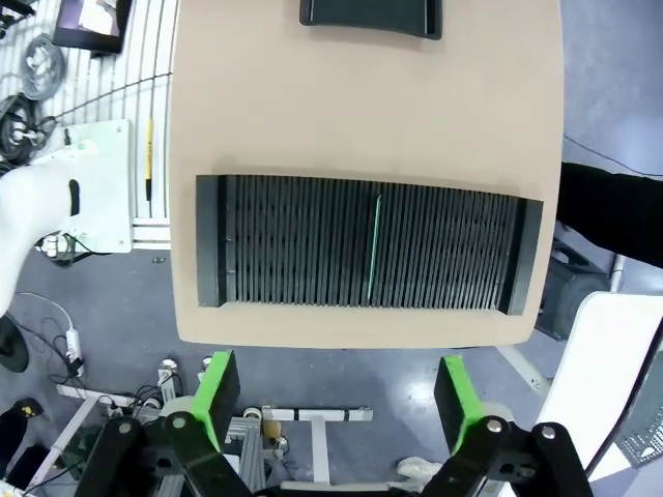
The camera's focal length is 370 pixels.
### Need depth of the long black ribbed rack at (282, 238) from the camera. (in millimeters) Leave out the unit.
496

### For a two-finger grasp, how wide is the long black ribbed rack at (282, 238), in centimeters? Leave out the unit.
17.6

